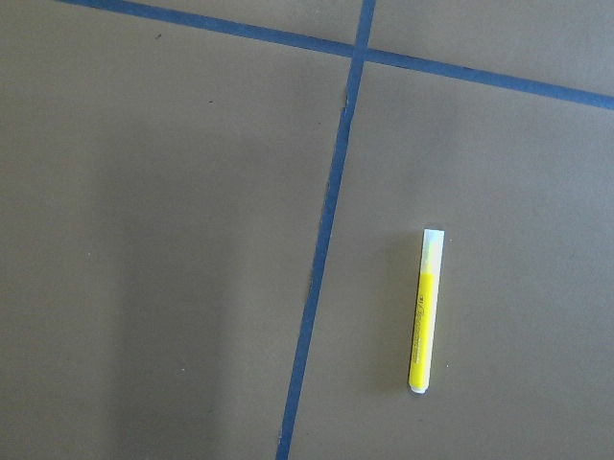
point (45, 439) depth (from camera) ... 14 in
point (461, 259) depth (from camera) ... 14 in
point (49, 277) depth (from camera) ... 14 in
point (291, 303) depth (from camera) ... 14 in
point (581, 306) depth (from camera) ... 14 in
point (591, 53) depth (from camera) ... 14 in
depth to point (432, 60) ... 14 in
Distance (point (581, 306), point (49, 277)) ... 17 in
